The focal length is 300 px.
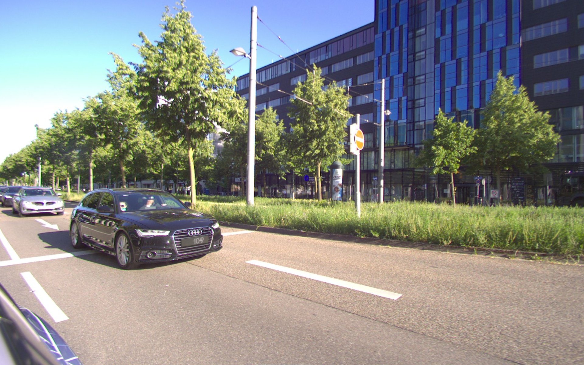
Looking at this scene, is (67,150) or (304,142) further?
(67,150)

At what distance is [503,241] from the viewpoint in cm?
671

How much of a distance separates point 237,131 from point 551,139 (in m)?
26.0

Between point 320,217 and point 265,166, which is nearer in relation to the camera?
point 320,217

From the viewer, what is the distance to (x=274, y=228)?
9762 mm

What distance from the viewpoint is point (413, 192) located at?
4396 cm

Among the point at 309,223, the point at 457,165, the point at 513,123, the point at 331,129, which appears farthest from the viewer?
the point at 513,123

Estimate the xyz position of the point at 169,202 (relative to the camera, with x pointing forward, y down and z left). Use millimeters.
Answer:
(7583, 509, 2957)

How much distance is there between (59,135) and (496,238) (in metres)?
43.2

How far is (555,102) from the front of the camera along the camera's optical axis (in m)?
33.3

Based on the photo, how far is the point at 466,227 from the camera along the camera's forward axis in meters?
6.98

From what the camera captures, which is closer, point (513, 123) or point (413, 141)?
point (513, 123)

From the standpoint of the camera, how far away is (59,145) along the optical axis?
35.8 metres

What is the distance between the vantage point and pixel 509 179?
35.8m

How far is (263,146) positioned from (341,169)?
375 inches

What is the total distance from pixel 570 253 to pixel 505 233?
1099mm

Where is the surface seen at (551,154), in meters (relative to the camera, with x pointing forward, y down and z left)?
(23.35, -2.01, -20.34)

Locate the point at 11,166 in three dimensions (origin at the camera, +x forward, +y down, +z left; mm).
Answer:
(69343, -3393, 63006)

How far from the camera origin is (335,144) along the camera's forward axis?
22.8 meters

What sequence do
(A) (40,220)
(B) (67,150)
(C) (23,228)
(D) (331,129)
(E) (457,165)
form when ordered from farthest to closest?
(B) (67,150) → (D) (331,129) → (E) (457,165) → (A) (40,220) → (C) (23,228)

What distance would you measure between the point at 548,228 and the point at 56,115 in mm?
45230

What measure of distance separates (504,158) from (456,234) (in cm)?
2510

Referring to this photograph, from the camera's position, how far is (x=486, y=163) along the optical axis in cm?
2599
